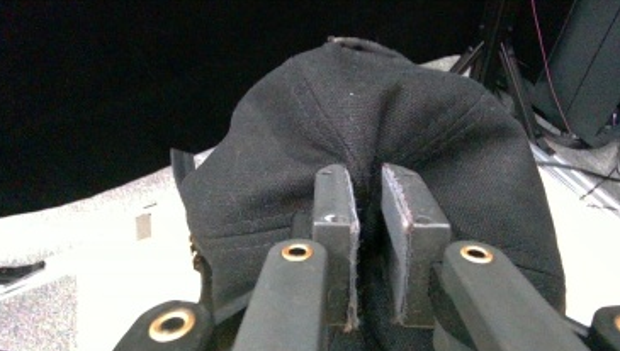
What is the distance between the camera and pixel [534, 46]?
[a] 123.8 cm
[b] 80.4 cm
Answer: [a]
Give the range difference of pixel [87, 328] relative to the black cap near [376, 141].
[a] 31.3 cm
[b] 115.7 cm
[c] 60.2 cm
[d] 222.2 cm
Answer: [a]
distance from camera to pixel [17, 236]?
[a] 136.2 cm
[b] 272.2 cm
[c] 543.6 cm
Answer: [a]
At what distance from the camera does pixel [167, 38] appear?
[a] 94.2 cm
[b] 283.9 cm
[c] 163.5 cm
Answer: [a]
